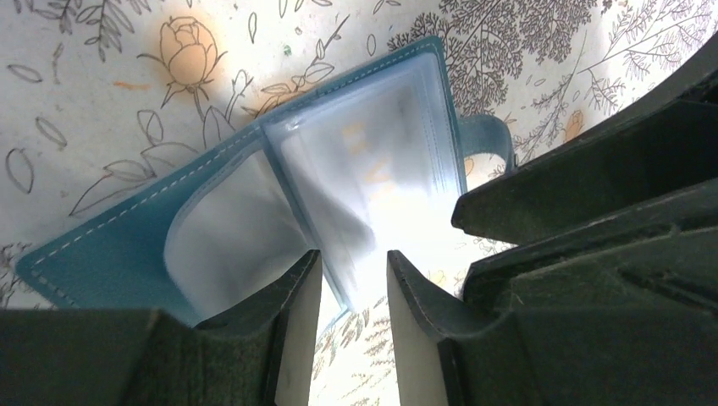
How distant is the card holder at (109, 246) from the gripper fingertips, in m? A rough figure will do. 0.09
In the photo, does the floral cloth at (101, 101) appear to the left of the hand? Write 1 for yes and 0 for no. 1
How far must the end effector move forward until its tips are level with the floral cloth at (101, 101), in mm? 7
